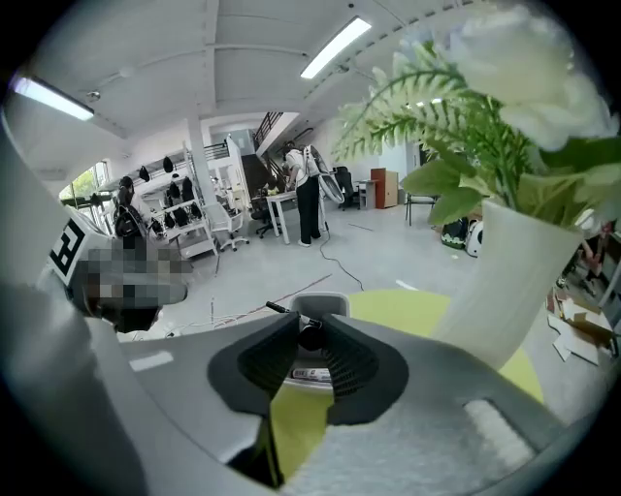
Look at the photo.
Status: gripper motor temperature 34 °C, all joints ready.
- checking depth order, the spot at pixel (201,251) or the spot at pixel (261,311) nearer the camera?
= spot at pixel (261,311)
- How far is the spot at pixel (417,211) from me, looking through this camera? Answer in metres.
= 2.78
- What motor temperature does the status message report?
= The gripper motor temperature is reported as 34 °C.
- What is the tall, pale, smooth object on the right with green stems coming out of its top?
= It is a white vase.
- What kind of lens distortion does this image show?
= Strong fisheye distortion with dark corners.
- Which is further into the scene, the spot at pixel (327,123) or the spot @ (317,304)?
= spot at pixel (327,123)
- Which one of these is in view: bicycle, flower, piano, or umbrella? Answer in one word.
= Flower
